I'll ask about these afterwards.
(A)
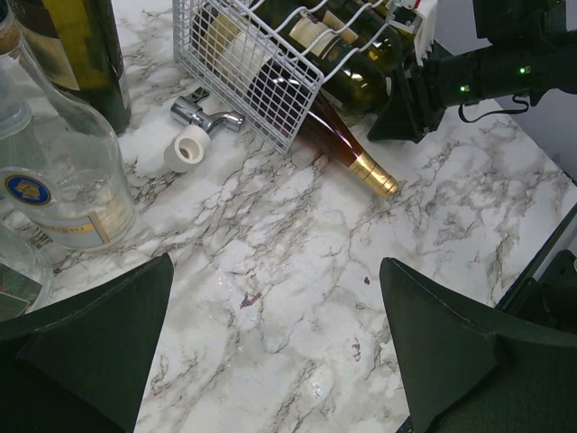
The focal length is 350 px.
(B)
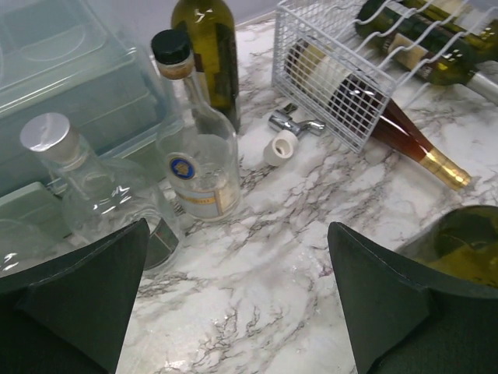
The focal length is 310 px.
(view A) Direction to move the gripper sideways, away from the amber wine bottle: right.
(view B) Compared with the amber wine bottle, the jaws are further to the left in the image.
